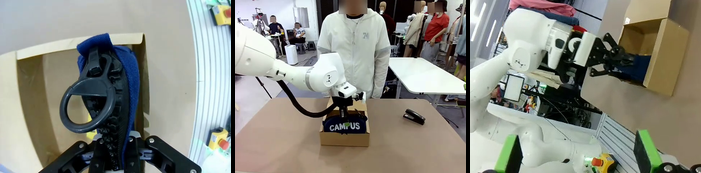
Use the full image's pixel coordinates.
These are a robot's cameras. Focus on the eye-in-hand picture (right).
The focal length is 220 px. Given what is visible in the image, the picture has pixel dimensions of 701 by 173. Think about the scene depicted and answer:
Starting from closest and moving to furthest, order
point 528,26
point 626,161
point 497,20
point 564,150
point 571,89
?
point 528,26 < point 626,161 < point 564,150 < point 571,89 < point 497,20

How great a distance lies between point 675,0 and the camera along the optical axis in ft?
1.95

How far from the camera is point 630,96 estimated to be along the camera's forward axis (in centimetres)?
71.8

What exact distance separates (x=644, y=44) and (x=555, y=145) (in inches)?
23.49

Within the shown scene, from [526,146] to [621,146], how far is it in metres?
0.41

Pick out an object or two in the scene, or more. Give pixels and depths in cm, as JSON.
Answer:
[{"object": "box", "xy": [664, 60], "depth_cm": 49.2}]

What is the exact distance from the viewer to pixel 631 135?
2.875 feet

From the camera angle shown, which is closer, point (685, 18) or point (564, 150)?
point (685, 18)

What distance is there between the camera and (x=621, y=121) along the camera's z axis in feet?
2.38

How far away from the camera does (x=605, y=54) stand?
563 millimetres

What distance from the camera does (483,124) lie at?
0.81 meters

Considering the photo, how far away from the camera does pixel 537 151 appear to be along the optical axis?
91.1 centimetres

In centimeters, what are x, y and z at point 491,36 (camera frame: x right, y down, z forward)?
(-281.7, -148.5, 599.4)

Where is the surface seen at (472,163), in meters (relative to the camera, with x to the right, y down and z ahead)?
(-0.958, 0.674, 1.613)

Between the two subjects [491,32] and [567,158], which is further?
[491,32]

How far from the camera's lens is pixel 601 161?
0.91 meters

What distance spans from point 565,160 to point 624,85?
0.48m

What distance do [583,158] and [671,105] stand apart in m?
0.60
